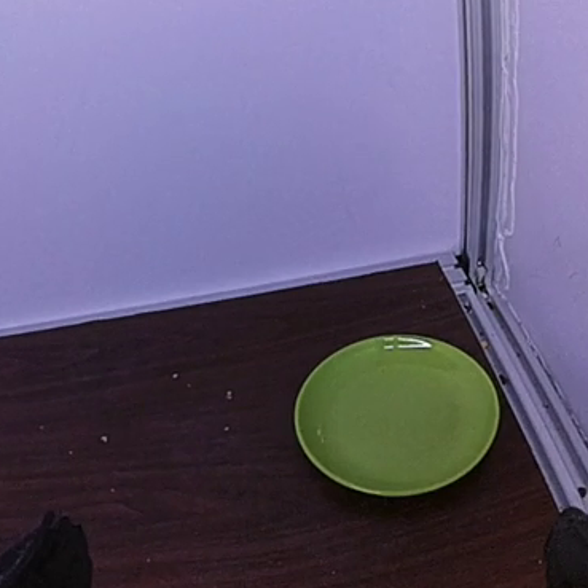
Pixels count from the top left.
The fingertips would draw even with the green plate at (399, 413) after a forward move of 9.6 in.
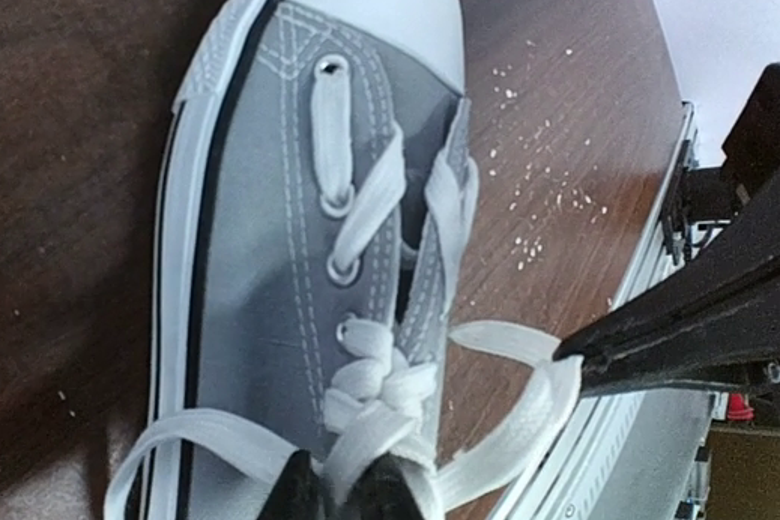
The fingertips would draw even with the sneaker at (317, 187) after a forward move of 2.0 in.
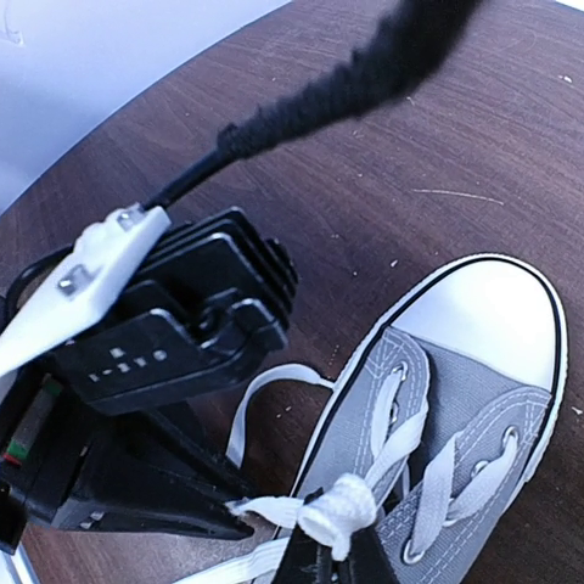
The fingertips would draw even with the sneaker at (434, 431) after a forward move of 1.3 in.
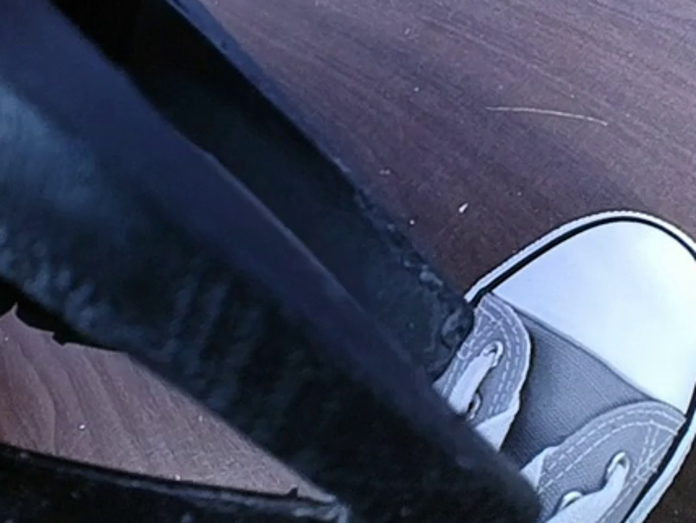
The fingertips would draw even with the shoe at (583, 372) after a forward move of 1.5 in.
